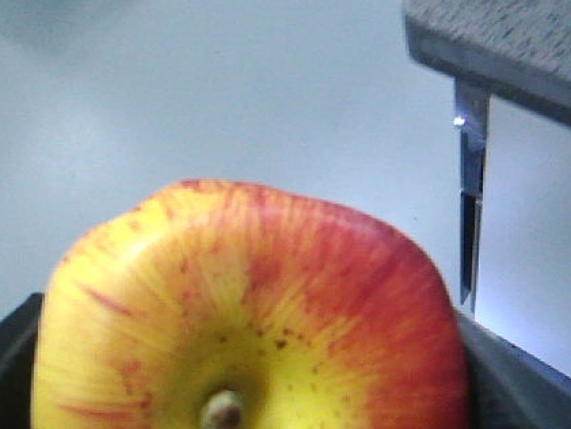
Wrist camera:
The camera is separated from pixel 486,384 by 9.3cm.
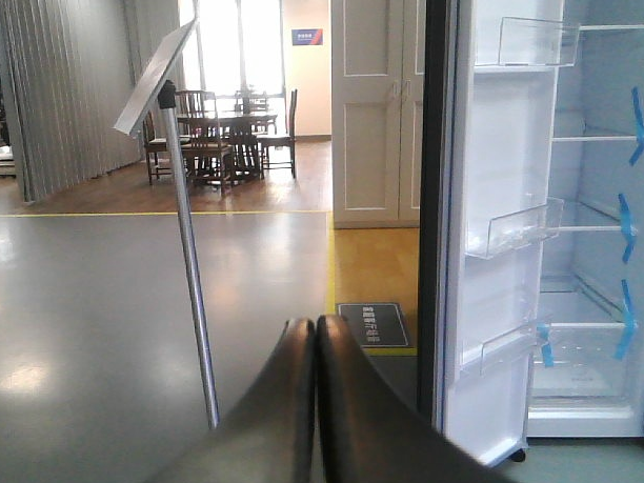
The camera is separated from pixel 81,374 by 202.2cm.
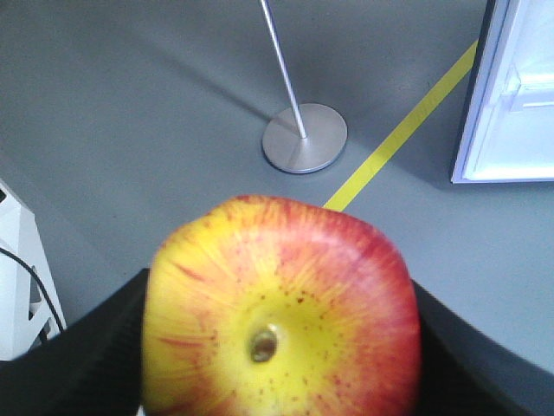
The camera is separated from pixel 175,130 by 156.9cm.
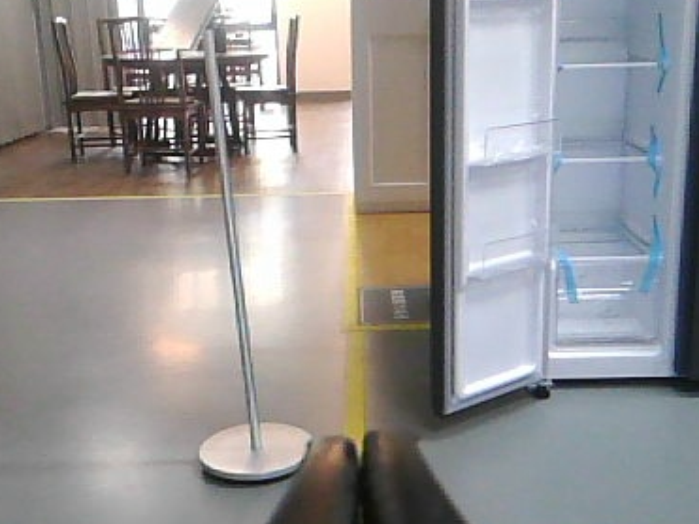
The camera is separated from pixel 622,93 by 280.7cm.
